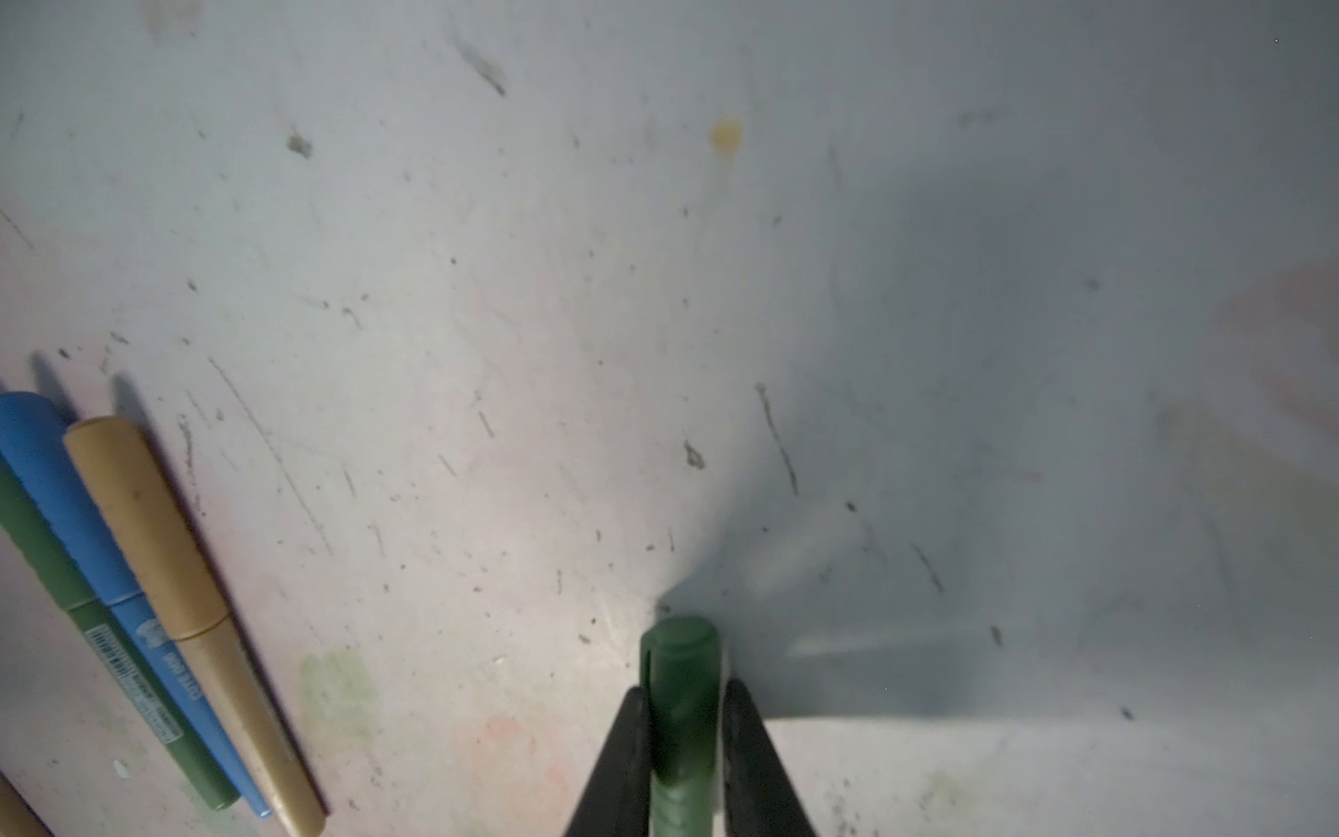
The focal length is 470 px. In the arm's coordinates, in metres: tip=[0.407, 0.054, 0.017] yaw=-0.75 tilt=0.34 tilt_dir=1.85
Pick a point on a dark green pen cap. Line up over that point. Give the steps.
Dark green pen cap: at (681, 671)
Spot straight below the gripper: (678, 702)
Offset right in the image ~ 0.003 m
Offset up in the image ~ 0.013 m
Image right, in the arm's axes = (cos(yaw), sin(yaw)) = (cos(-0.75), sin(-0.75)) = (0.732, -0.682)
Image up, in the arm's axes = (-sin(yaw), cos(yaw)) = (0.682, 0.732)
Move = offset right * image right + offset up * image up = 0.003 * (0.732, -0.682) + 0.013 * (0.682, 0.732) = (0.011, 0.007) m
New position = tip + move = (0.407, 0.054) + (0.011, 0.007) = (0.418, 0.061) m
Distance to move = sqrt(0.011**2 + 0.007**2) = 0.013 m
Lined up to begin with (within 0.02 m)? 0.013 < 0.02, so yes
